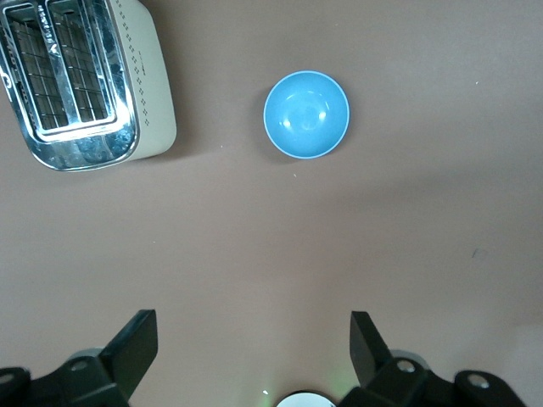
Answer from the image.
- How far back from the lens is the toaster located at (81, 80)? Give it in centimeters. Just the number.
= 41.6
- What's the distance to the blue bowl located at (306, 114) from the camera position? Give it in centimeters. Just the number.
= 55.4
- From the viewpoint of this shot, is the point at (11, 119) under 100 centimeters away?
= yes
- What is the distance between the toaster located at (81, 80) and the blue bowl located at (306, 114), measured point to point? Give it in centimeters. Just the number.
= 33.1
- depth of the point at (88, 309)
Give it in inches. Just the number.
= 26.5
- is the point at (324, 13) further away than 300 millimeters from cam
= yes
